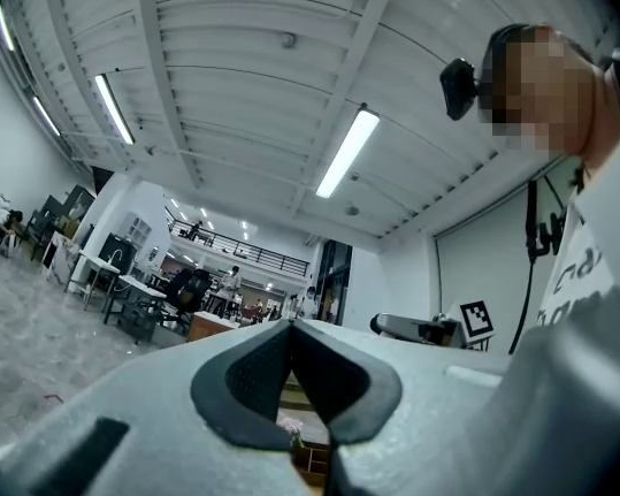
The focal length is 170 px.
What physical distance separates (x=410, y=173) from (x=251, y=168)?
212.0 cm

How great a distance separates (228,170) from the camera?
8.021 feet

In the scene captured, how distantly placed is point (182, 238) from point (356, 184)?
653.2 cm

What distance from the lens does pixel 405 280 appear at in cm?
264.8

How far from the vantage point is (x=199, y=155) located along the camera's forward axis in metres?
1.906

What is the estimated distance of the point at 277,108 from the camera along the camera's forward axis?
1.440 m

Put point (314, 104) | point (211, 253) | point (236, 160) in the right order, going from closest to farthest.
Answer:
point (314, 104) → point (236, 160) → point (211, 253)

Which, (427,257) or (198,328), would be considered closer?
(198,328)

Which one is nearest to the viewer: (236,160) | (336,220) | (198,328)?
(198,328)

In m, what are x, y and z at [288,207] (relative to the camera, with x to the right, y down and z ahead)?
(-0.399, -0.748, 3.121)

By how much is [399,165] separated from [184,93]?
8.792 feet

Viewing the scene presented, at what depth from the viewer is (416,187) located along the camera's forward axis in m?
2.070

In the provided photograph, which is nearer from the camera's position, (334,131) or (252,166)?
(334,131)

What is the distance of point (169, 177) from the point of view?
2.580m

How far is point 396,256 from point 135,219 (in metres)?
6.172

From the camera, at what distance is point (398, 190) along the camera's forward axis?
7.260 ft

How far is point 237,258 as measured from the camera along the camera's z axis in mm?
5962

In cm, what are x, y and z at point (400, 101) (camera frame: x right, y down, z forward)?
(85.7, -128.4, 117.7)

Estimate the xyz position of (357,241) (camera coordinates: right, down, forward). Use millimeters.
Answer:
(935, -131, 3401)

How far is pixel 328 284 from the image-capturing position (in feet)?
20.264

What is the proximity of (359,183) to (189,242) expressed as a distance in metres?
6.365

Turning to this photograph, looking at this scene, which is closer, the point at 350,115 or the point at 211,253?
the point at 350,115

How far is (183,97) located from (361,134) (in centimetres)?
206.0
